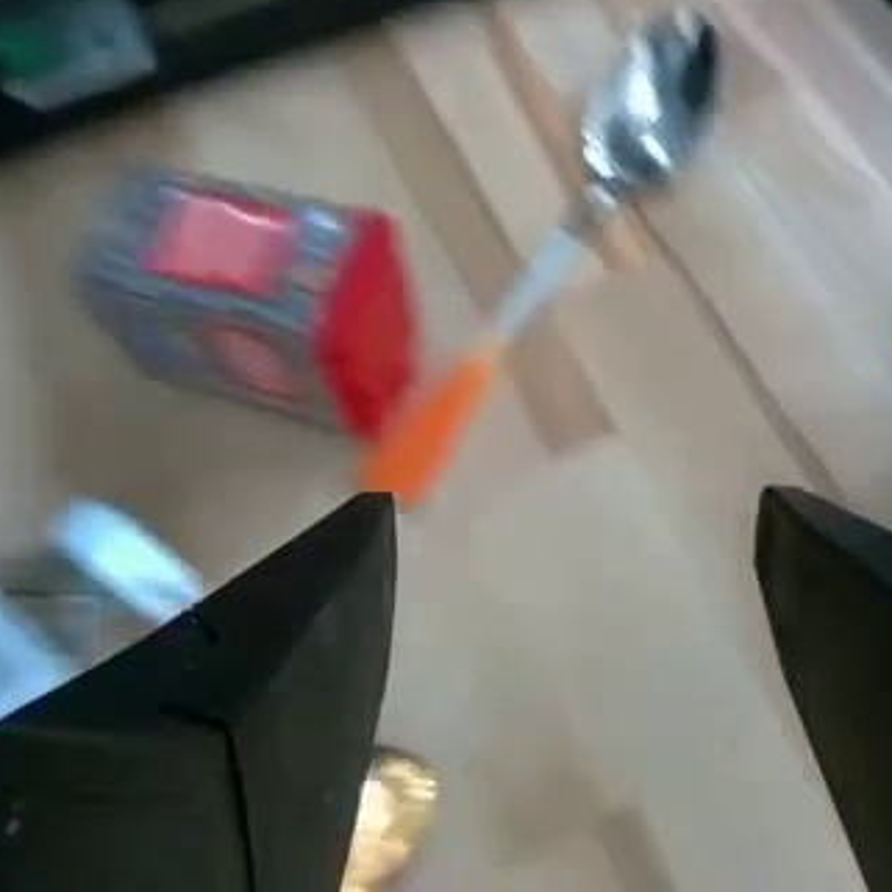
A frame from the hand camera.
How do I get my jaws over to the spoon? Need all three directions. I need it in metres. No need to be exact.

right by 0.04, up by 0.03 and forward by 0.23

